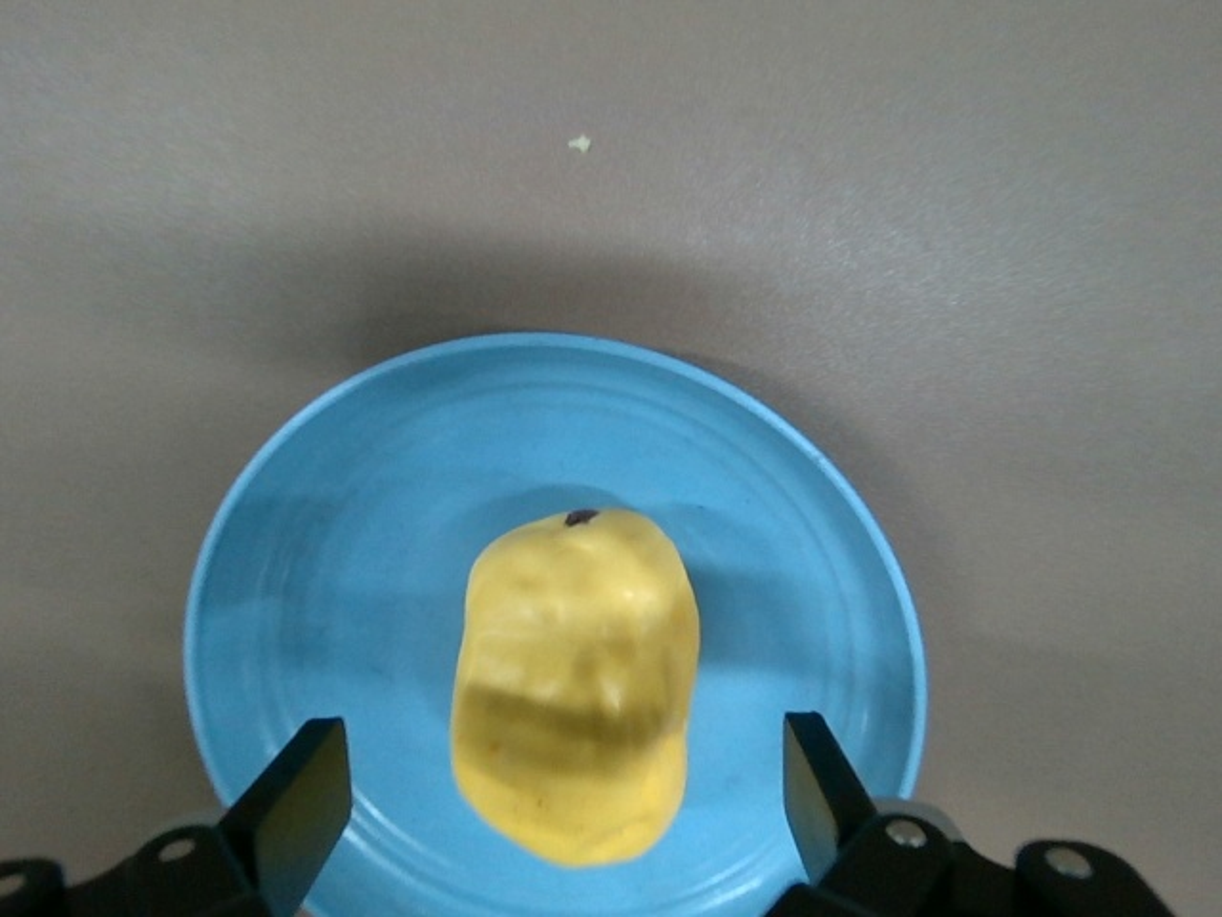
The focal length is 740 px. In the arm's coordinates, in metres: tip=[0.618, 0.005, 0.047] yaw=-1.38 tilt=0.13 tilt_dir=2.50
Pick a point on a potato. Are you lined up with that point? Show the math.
Potato: at (571, 688)
Where the gripper would land: (566, 730)
Offset right in the picture ≈ 0.002 m
Offset up in the picture ≈ 0.011 m
Picture right, in the arm's axes = (cos(yaw), sin(yaw)) = (cos(-1.38), sin(-1.38)) = (0.190, -0.982)
Picture up, in the arm's axes = (-sin(yaw), cos(yaw)) = (0.982, 0.190)
Move = offset right * picture right + offset up * picture up = 0.002 * (0.190, -0.982) + 0.011 * (0.982, 0.190) = (0.011, 0.000) m
Target = tip + move = (0.618, 0.005) + (0.011, 0.000) = (0.629, 0.005) m
Length of the move = sqrt(0.011^2 + 0.000^2) = 0.011 m
Lined up (within 0.02 m)? 0.011 < 0.02, so yes
